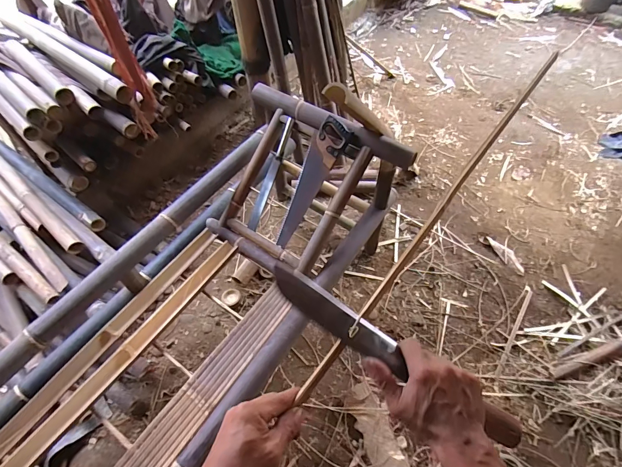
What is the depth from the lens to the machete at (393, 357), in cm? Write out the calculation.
Opposite edges: (275, 278), (518, 444)
Actual size across the line of sight ~ 34.4 cm
Size in the image = sqrt((518 - 275)**2 + (444 - 278)**2) = 294 px
Focal length ~ 350 px
Depth = focal length * actual size / size in the image = 350 * 34.4 / 294 = 41.0 cm
